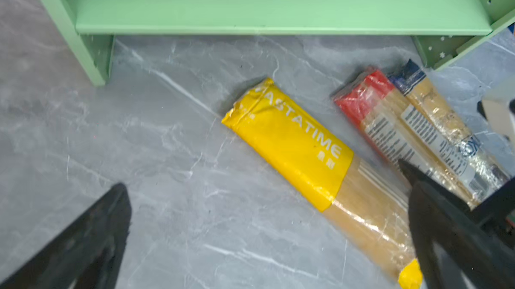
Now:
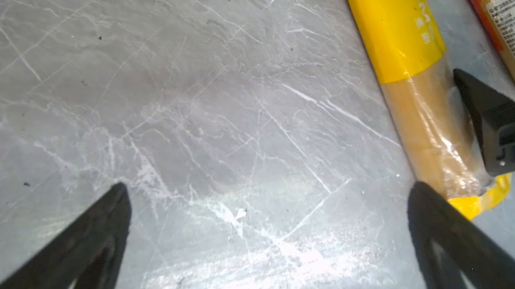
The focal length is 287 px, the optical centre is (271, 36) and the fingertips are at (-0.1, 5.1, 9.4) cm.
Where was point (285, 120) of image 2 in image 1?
[208, 278]
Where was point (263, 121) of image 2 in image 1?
[189, 285]
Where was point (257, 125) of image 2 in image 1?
out of view
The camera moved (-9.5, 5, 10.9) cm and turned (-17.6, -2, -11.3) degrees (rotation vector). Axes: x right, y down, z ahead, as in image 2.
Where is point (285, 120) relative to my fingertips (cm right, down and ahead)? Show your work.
Match in image 1: (208, 278)
Lens distortion: small
With the camera's turn undone = (208, 278) rotated by (17.6, 2, 11.3) degrees = (198, 142)
Shift in x = 198 - 285 = -87 px
Pixels from centre = 198 - 271 = -73 px
Depth = (focal length * move right - pixels from centre * move ahead) / shift = (287 * (-9.5) - (-73) * 10.9) / (-87) = (-2726.5 - (-795.7)) / (-87) = -1930.8 / (-87) = 22.2 cm
Right of the camera ≈ 1.1 cm
Down from the camera ≈ 6.1 cm
From the fingertips = (right, down, depth) - fingertips = (1.1, 6.1, 22.2) - (-0.1, 5.1, 9.4) = (1.2, 1.0, 12.8) cm
Between the fingers? no
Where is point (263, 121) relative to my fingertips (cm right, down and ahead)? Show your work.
Match in image 1: (189, 285)
Lens distortion: small
With the camera's turn undone = (189, 285) rotated by (17.6, 2, 11.3) degrees = (182, 144)
Shift in x = 182 - 263 = -81 px
Pixels from centre = 182 - 271 = -89 px
Depth = (focal length * move right - pixels from centre * move ahead) / shift = (287 * (-9.5) - (-89) * 10.9) / (-81) = (-2726.5 - (-970.1)) / (-81) = -1756.4 / (-81) = 21.7 cm
Right of the camera ≈ -0.6 cm
Down from the camera ≈ 6.0 cm
From the fingertips = (right, down, depth) - fingertips = (-0.6, 6.0, 21.7) - (-0.1, 5.1, 9.4) = (-0.5, 0.9, 12.3) cm
Between the fingers? no
